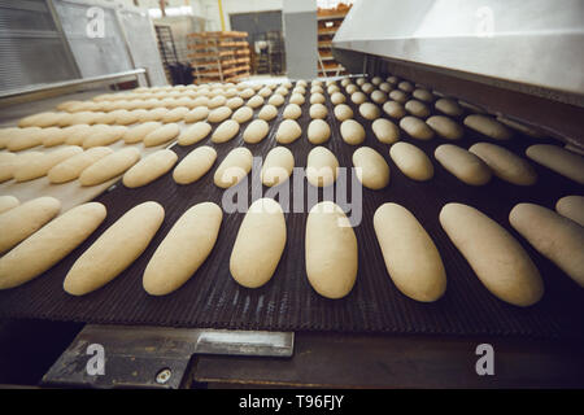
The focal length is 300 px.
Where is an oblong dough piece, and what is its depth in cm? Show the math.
Pixel: (493, 254)
Endpoints: (445, 205), (536, 301)
Size in pixels = sqrt((536 - 445)^2 + (301 - 205)^2) = 132 px
Physical size: about 20.0 cm
Depth = focal length * physical size / size in pixels = 300 * 20.0 / 132 = 45.5 cm
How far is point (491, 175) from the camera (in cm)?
58.9
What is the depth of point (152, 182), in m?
0.644
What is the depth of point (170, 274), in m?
0.464
